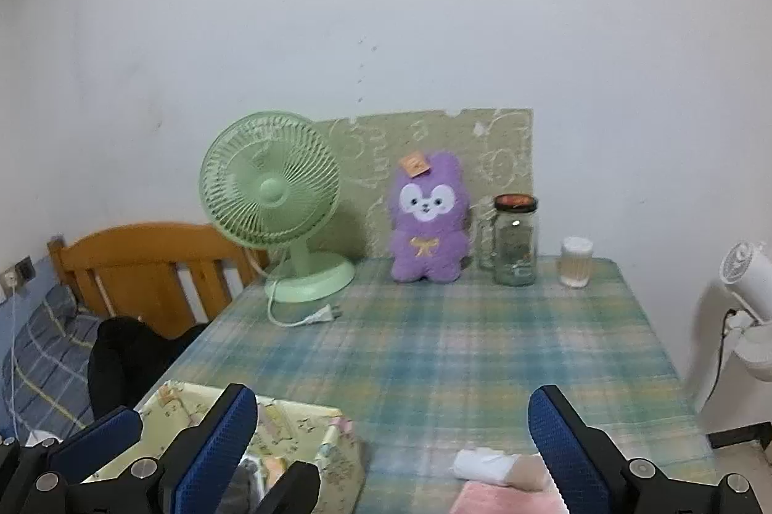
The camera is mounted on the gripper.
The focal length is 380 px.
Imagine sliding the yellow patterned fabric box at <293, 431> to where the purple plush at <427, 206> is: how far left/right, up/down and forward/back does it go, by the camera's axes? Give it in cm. right 14.2, up 25.6 and forward 31.6
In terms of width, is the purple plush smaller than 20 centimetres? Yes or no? Yes.
